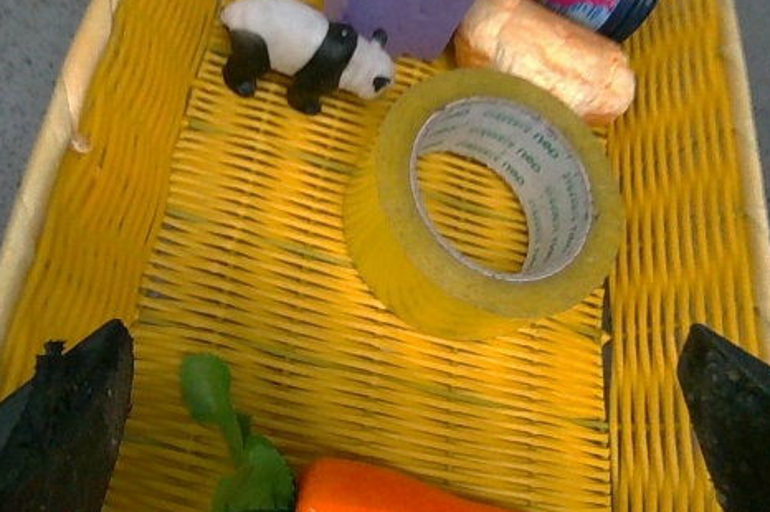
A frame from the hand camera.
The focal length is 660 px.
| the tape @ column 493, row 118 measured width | 118 millimetres. |
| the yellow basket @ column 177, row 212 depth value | 275 millimetres. |
